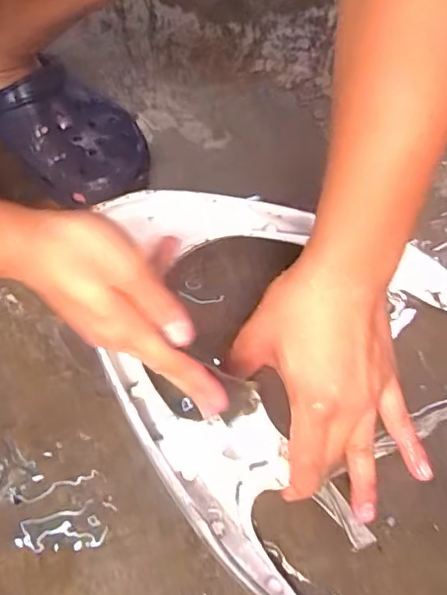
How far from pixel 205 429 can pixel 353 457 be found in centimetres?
10.2

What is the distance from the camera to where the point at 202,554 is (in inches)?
15.79

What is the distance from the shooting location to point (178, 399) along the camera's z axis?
0.41 m

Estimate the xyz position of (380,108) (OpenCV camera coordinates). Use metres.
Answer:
(0.083, -0.106, 0.309)

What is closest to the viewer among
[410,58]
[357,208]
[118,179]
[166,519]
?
[410,58]

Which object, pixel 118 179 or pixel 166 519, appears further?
pixel 118 179

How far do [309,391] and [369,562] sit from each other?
0.16 m

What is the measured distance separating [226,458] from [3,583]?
0.611ft

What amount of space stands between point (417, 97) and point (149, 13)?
1.609 ft

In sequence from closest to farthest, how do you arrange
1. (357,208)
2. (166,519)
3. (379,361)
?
(357,208) < (379,361) < (166,519)

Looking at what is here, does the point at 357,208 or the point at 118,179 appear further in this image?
the point at 118,179

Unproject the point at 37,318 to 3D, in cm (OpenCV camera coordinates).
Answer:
(-17.0, 1.9, 45.7)

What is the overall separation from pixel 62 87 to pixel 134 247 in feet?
0.89

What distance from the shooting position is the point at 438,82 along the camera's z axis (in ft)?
0.98

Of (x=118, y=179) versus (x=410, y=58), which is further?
(x=118, y=179)

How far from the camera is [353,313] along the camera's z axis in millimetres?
356

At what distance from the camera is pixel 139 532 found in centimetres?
39.9

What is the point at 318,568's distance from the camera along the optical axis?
1.360 feet

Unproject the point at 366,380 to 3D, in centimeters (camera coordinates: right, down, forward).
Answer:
(8.5, 5.1, 36.1)

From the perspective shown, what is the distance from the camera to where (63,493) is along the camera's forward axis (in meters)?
0.40

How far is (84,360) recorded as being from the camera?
1.469 ft

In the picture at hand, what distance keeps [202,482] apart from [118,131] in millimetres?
337

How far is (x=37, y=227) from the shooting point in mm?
304
